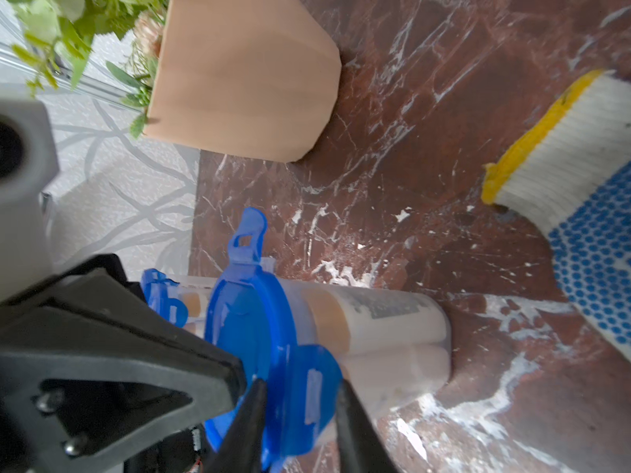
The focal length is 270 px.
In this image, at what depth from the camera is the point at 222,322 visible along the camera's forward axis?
0.139 metres

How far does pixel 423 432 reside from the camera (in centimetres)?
19.5

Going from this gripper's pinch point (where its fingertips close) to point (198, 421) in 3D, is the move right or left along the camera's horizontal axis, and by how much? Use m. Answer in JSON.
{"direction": "left", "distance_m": 0.039}

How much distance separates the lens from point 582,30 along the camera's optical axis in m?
0.160

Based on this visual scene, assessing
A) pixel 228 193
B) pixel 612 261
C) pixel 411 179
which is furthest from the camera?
pixel 228 193

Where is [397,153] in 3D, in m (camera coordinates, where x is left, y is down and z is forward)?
(-0.073, -0.070, 0.245)

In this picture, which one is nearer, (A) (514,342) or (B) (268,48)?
(A) (514,342)

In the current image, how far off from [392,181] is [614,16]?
143mm

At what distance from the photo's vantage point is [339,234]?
289 millimetres

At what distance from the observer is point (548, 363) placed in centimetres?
15.2

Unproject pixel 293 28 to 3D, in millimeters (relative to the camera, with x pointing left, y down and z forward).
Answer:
(22, -188, 258)

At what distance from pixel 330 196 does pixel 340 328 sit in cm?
20.5

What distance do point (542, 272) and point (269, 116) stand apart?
252mm

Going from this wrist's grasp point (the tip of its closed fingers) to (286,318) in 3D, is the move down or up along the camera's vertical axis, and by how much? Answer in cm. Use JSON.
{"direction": "up", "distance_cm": 2.2}

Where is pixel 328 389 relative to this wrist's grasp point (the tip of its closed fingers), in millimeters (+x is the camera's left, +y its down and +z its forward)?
(-10, 2, 6)

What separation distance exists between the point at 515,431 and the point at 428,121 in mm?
204

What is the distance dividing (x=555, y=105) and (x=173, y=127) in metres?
0.286

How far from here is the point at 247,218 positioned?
0.136 m

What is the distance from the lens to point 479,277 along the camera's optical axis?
0.598 ft

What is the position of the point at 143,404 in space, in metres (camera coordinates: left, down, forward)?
(0.073, 0.066, 0.108)

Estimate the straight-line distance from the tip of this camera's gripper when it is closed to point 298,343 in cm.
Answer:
1.5

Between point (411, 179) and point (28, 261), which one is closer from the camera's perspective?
point (28, 261)

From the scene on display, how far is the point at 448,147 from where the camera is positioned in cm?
21.0

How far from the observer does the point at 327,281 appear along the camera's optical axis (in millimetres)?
293

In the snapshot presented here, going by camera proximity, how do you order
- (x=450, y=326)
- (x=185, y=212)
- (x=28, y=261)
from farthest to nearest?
(x=185, y=212) → (x=450, y=326) → (x=28, y=261)

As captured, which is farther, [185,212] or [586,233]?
[185,212]

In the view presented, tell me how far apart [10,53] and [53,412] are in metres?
0.914
